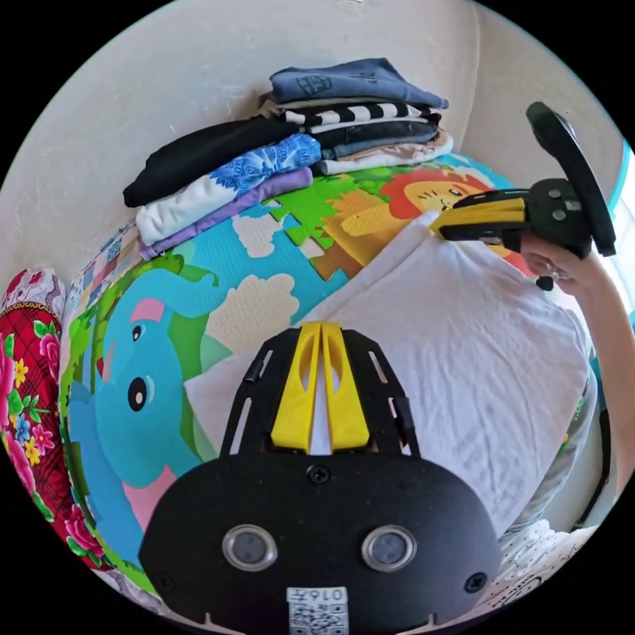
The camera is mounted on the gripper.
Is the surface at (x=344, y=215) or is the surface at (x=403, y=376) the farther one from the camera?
the surface at (x=344, y=215)
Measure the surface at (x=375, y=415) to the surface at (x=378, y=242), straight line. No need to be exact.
27 centimeters
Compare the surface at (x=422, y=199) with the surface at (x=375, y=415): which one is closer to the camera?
the surface at (x=375, y=415)
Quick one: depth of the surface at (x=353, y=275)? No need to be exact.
25 centimeters
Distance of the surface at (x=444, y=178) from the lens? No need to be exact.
37 centimeters
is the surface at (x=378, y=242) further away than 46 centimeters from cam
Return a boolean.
false
